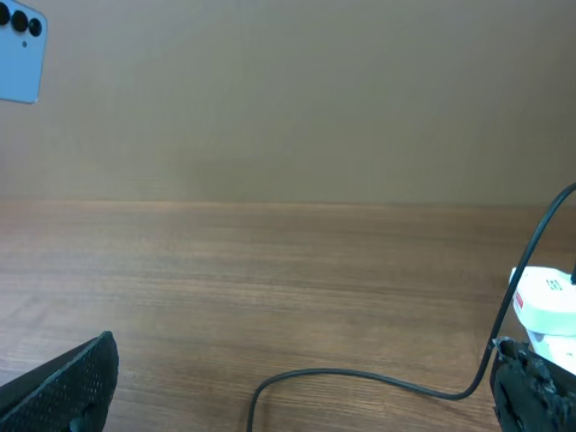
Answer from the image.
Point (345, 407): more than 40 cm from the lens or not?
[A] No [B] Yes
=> A
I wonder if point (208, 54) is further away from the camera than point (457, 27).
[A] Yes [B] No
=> A
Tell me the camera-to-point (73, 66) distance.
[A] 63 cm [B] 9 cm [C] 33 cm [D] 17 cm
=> A
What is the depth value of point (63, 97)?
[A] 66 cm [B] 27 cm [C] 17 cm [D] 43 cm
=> A
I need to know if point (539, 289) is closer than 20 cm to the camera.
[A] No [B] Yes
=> A
